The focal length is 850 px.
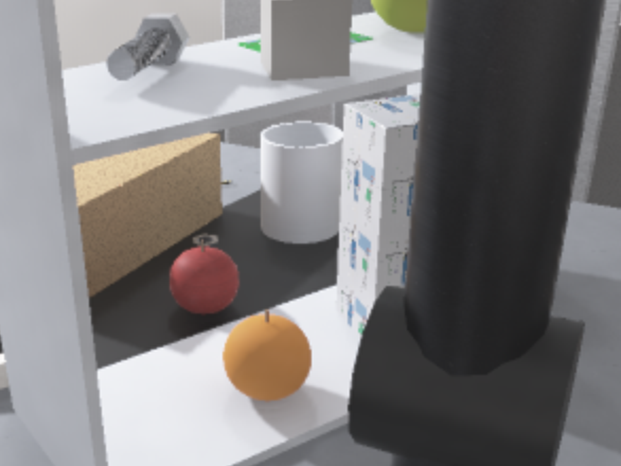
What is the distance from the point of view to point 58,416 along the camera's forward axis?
53.6cm

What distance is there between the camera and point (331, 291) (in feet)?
2.656

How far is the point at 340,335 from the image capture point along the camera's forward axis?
736mm

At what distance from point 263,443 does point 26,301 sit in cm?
19.8

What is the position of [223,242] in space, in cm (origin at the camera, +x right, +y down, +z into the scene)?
(-9.5, 1.1, 92.3)

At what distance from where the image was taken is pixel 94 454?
0.495m

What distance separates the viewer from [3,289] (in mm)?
566

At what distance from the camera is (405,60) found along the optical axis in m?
0.580

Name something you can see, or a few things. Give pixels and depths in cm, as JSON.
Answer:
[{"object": "mug", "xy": [302, 181], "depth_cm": 89.4}, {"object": "bolt", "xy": [149, 47], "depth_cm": 53.9}, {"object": "cube", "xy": [306, 30], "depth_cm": 52.9}]

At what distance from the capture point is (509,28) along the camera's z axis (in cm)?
30.8

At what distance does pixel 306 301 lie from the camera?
0.790 metres

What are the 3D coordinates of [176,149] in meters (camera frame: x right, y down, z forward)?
(-0.144, -0.090, 0.908)

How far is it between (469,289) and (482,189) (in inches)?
1.68
